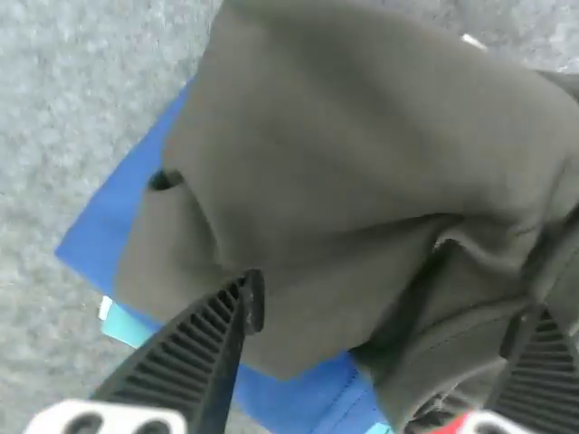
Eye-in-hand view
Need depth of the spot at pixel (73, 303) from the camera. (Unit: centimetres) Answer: roughly 23.5 cm
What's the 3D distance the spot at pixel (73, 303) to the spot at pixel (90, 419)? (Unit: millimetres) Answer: roughly 187 mm
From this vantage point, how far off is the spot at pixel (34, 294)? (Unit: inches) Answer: roughly 9.2 in
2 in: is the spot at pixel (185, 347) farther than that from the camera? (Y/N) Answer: Y
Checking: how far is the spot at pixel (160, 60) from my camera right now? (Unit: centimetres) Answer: roughly 22.3 cm
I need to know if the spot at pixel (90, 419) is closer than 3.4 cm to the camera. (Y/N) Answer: N
